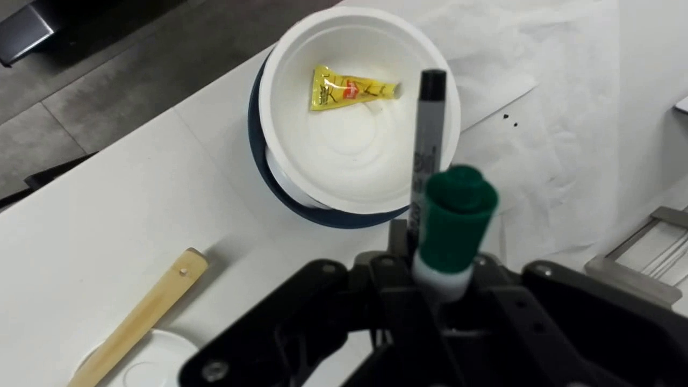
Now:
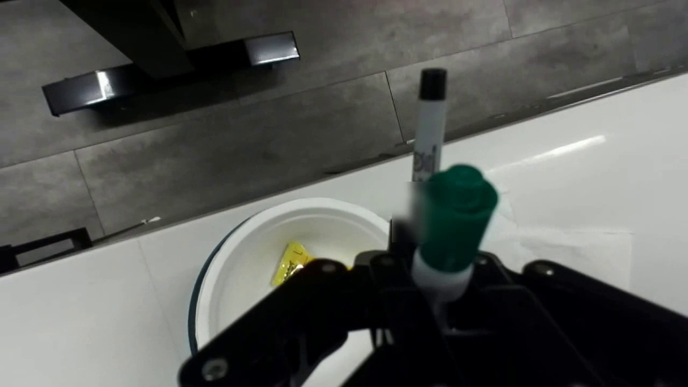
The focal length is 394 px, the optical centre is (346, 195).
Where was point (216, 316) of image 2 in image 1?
[278, 135]
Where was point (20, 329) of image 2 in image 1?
[104, 212]
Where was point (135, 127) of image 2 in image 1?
[92, 60]
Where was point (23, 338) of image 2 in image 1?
[110, 218]
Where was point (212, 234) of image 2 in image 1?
[239, 88]
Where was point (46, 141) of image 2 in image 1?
[8, 99]
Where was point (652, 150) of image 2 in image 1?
out of view
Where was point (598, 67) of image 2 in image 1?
out of view
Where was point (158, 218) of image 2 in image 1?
hidden
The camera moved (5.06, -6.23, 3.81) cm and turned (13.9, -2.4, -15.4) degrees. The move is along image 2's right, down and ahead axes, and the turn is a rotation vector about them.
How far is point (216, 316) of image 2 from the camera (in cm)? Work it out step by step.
Match in image 1: (278, 135)
Lens distortion: small
Corrected for the turn = (278, 135) rotated by (-13.9, 2.4, 15.4) degrees = (301, 217)
Shift in y = 217 − 316 = -99 px
Pixels from centre = 217 − 195 = 22 px
Depth = (focal length × move down − pixels from centre × move ahead) ÷ shift = (394 × (-6.23) − 22 × 3.81) ÷ (-99) = (-2454.62 − 83.82) ÷ (-99) = -2538.44 ÷ (-99) = 25.6 cm
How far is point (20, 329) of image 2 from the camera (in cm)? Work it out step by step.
Match in image 1: (104, 212)
Lens distortion: small
Corrected for the turn = (104, 212) rotated by (-13.9, 2.4, 15.4) degrees = (113, 244)
Shift in x = 113 − 20 = 93 px
Pixels from centre = 113 − 346 = -233 px
Depth = (focal length × move right − pixels from centre × move ahead) ÷ shift = (394 × 5.06 − (-233) × 3.81) ÷ 93 = (1993.64 − (-887.73)) ÷ 93 = 2881.37 ÷ 93 = 31.0 cm
